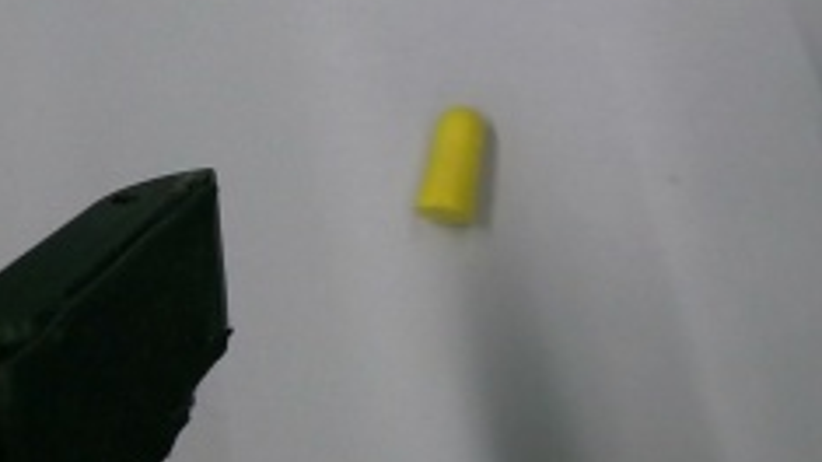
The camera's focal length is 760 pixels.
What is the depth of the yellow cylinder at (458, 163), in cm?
15.9
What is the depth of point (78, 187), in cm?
17.2
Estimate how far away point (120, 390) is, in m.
0.069
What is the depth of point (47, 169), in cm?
17.4
